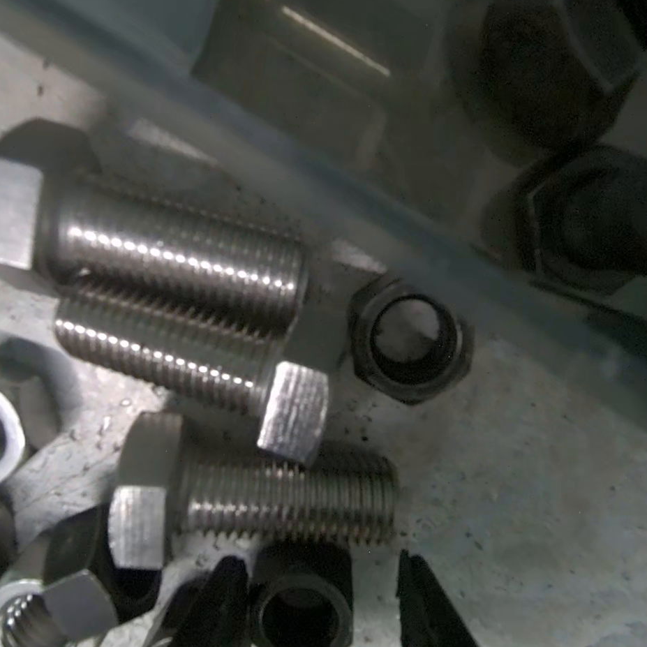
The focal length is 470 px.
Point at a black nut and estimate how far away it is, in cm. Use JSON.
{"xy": [413, 367], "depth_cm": 8.7}
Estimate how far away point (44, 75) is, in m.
0.086
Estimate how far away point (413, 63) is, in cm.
8.2
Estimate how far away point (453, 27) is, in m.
0.081
